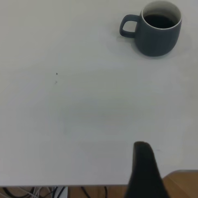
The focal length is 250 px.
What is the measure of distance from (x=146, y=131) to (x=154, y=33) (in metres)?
0.193

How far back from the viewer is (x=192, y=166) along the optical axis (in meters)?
0.453

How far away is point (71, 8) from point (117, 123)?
0.320 meters

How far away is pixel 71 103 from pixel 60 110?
0.026m

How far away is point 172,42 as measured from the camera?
53.6 centimetres

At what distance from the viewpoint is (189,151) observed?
1.526 ft

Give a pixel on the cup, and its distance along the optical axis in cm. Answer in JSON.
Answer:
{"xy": [157, 31], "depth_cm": 49.3}

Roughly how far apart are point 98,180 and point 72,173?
0.049 meters

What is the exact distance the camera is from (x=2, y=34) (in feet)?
1.980

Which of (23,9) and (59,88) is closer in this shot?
(59,88)

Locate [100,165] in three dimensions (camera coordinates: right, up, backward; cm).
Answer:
(0.3, -12.1, -46.1)

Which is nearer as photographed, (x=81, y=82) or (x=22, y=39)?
(x=81, y=82)

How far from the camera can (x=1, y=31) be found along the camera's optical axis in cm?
60.8

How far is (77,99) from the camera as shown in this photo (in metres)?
0.521

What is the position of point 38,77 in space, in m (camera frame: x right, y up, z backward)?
(-0.131, 0.048, -0.549)

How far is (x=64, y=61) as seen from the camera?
0.564 metres

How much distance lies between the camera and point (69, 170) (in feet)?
1.506

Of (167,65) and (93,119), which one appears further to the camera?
(167,65)
